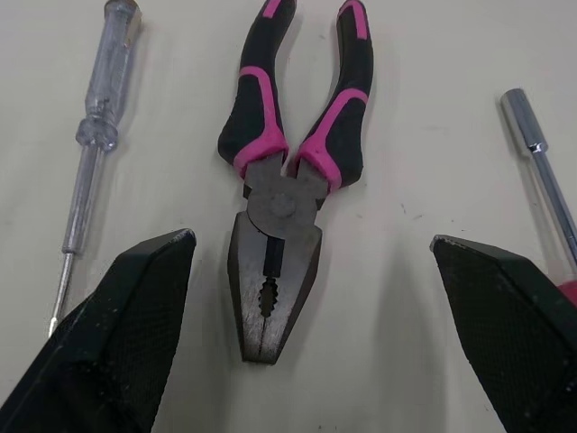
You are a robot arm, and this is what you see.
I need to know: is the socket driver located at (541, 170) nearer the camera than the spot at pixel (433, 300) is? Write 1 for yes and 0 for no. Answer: 0
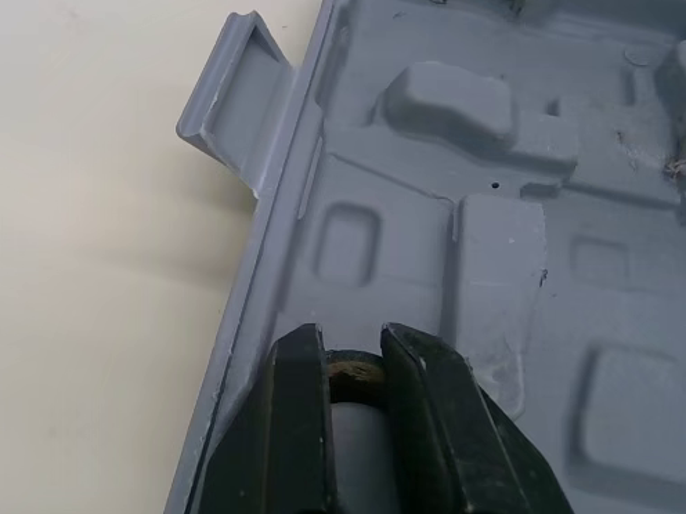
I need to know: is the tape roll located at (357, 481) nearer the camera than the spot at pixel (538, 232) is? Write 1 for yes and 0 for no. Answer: 1
